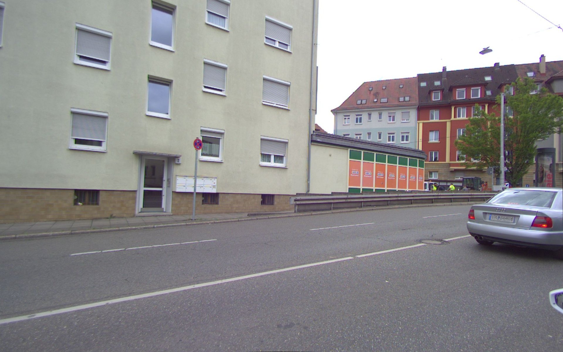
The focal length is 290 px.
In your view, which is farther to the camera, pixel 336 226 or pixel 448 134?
pixel 448 134

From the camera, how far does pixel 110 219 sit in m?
9.88

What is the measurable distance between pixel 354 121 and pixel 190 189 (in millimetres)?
44733

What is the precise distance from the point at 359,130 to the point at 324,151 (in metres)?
37.7

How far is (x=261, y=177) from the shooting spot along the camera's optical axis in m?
14.1

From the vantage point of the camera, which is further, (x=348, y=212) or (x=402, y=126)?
(x=402, y=126)

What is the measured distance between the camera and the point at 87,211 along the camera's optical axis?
10.4 metres

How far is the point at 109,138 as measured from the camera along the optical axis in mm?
10688

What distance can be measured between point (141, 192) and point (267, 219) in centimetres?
645

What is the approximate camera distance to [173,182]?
39.0 feet

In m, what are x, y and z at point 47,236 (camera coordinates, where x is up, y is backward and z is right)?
(-1.49, -7.71, -6.30)

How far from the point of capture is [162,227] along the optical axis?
893 centimetres

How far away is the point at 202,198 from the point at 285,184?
4.34 meters

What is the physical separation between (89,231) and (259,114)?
855 centimetres

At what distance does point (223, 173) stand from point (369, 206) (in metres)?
7.63

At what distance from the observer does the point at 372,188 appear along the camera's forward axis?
18.5m

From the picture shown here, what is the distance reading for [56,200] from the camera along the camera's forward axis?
9879 millimetres

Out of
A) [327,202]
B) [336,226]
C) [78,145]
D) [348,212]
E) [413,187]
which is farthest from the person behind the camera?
[413,187]

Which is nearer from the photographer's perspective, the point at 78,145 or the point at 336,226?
the point at 336,226

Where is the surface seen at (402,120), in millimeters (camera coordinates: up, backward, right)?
(9489, -49122, 20286)

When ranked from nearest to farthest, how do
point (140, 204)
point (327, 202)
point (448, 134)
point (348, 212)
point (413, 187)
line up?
1. point (140, 204)
2. point (348, 212)
3. point (327, 202)
4. point (413, 187)
5. point (448, 134)

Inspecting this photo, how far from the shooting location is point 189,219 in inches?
401

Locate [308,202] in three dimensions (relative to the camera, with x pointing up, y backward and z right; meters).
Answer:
(-1.11, -13.52, 1.16)
